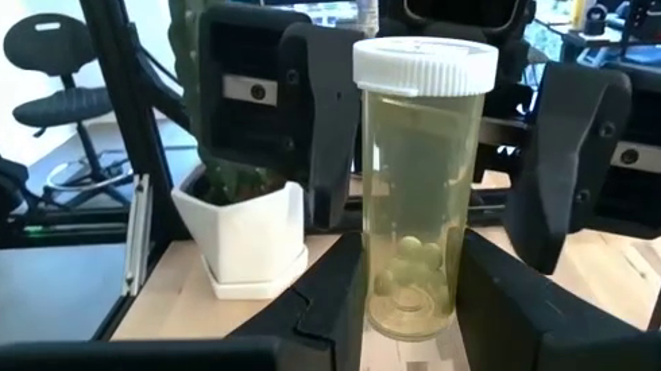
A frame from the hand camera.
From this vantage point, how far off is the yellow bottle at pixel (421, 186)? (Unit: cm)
8.7cm
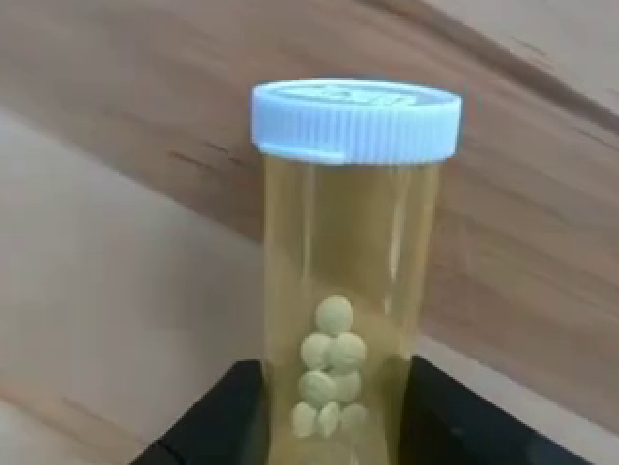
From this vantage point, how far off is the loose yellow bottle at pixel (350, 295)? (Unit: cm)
8.9cm
